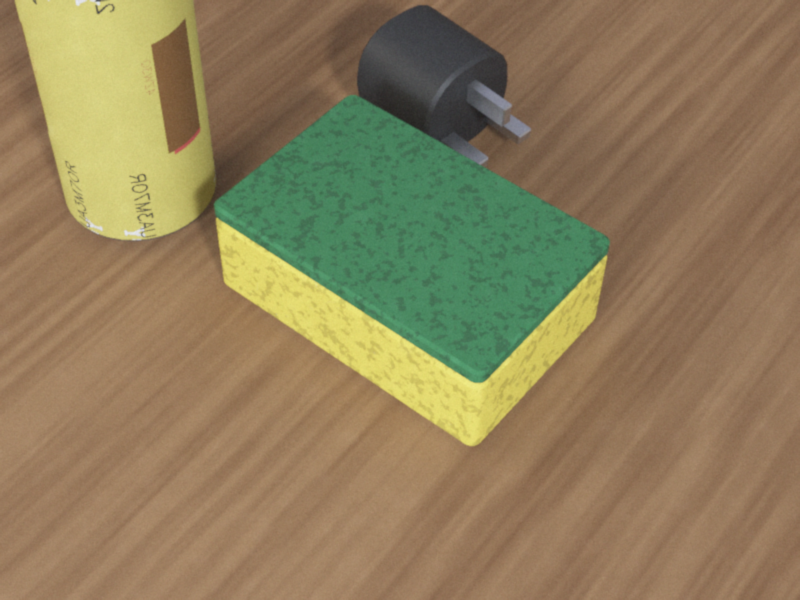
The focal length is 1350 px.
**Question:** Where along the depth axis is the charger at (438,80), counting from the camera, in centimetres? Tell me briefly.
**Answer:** 46.9 centimetres, roughly.

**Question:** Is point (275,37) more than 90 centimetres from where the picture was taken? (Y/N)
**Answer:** N

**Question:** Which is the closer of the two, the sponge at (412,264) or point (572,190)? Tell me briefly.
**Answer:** Looks like the sponge at (412,264).

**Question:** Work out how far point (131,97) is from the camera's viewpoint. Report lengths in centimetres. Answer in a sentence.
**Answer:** Point (131,97) sits about 41.4 centimetres away.

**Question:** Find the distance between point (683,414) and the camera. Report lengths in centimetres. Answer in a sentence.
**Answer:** I'd say 42.5 centimetres.

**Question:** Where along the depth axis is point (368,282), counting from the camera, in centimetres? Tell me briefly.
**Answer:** 40.7 centimetres from the camera.

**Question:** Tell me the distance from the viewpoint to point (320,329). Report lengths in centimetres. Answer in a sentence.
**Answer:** That's 43.0 centimetres.

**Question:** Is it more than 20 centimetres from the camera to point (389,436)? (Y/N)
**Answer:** Y

